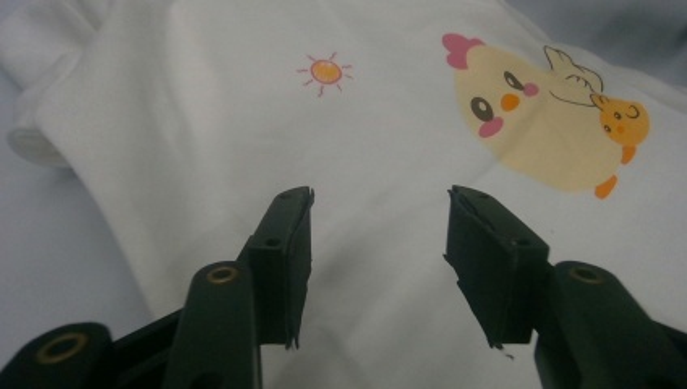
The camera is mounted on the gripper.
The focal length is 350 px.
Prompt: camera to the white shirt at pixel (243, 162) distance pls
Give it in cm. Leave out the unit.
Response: 14.8

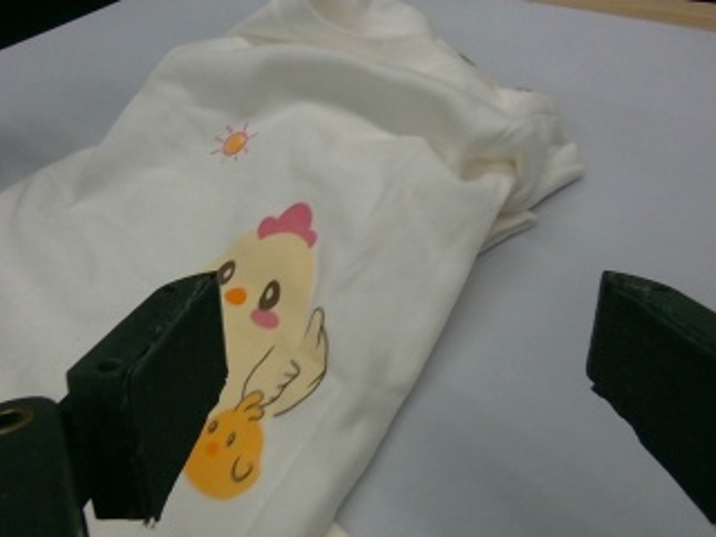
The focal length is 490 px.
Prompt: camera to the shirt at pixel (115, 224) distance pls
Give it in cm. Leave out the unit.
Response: 25.4

